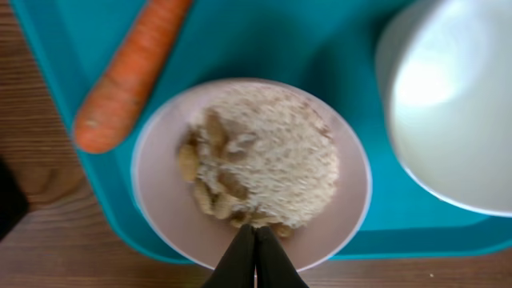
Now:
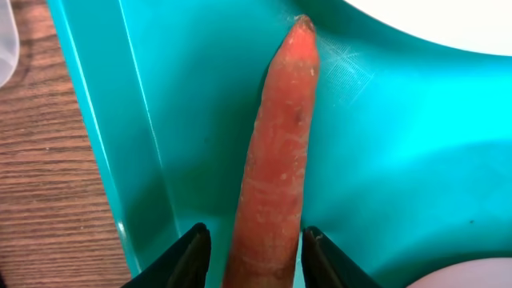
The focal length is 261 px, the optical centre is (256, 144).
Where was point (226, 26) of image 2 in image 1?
out of view
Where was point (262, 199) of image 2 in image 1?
[137, 42]
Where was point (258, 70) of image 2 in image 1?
out of view
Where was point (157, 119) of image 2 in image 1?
out of view
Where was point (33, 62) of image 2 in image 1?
out of view
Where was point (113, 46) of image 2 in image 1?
out of view
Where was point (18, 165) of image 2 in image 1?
out of view
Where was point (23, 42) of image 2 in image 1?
out of view
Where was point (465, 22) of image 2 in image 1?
out of view
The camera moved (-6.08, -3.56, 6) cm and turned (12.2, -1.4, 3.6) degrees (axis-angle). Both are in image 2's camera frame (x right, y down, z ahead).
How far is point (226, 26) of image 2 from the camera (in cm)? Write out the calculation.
Same point in image 1: out of view, so can't triangulate
Depth ≈ 9.0 cm
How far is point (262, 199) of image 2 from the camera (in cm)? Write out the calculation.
Same point in image 1: (137, 42)
Lens distortion: small
Without the rotation = (137, 42) rotated by (-12.2, 1.4, -3.6) degrees = (147, 109)
Disparity in x = 147 − 262 = -115 px
Pixels from centre = 147 − 256 = -109 px
Depth = (focal length × move right − pixels from centre × move ahead) ÷ disparity = (261 × (-6.08) − (-109) × 6) ÷ (-115) = (-1586.88 − (-654)) ÷ (-115) = -932.88 ÷ (-115) = 8.1 cm
